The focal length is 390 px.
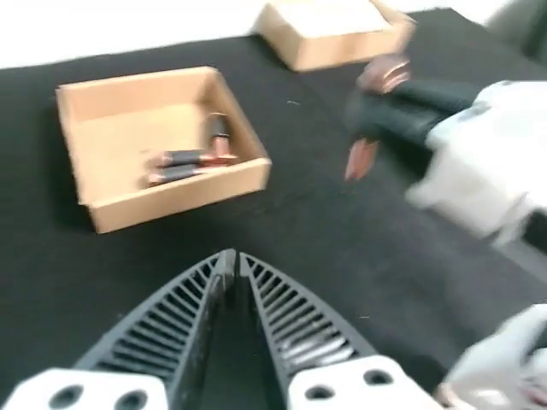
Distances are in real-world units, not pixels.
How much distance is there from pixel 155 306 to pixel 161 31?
19.30 inches

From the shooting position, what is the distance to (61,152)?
389 mm

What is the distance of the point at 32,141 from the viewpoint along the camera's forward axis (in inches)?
15.49

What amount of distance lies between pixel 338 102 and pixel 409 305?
275 mm

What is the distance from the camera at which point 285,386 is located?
0.075 metres

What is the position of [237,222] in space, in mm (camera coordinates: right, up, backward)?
(-25, -21, -362)

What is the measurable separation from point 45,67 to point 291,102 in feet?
0.985

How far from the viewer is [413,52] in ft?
1.988

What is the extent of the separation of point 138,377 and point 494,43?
2.568ft

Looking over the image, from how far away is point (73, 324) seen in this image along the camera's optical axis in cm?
28.5

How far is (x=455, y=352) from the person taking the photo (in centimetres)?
30.9

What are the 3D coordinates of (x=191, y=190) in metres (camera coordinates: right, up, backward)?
(-0.065, 0.008, -0.346)

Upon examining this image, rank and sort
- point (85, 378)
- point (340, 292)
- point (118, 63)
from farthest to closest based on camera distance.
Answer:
point (118, 63) > point (340, 292) > point (85, 378)

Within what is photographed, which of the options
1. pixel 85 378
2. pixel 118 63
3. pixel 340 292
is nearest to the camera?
pixel 85 378

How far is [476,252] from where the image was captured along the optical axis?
37.3 cm

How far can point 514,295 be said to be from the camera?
0.347m

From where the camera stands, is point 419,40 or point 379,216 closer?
point 379,216

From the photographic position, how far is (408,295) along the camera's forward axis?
0.334 metres

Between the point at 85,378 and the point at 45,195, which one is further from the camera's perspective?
the point at 45,195

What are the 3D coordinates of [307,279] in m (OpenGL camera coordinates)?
(0.037, -0.069, -0.334)

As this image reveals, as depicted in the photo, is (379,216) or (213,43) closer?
(379,216)

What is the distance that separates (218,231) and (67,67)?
0.988ft
